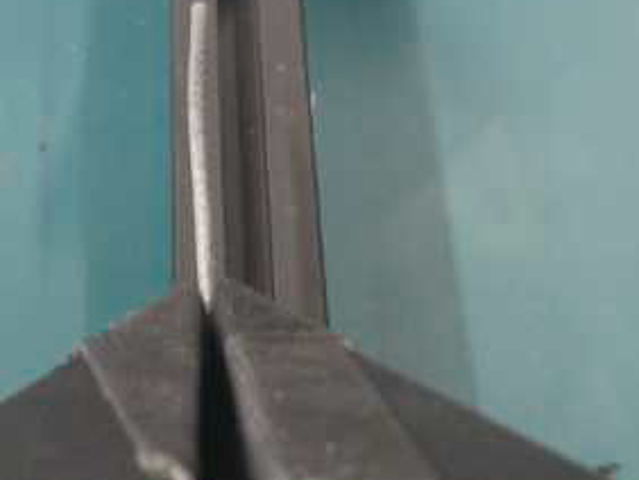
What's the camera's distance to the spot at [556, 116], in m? Close to 0.264 m.
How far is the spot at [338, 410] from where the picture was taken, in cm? Depth: 10.4 cm.
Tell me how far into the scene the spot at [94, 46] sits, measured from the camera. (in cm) Looks like 26.3 cm.
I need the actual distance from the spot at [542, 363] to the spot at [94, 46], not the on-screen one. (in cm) 9.7 cm
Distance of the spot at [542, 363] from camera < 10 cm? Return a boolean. false
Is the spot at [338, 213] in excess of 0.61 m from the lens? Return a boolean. false
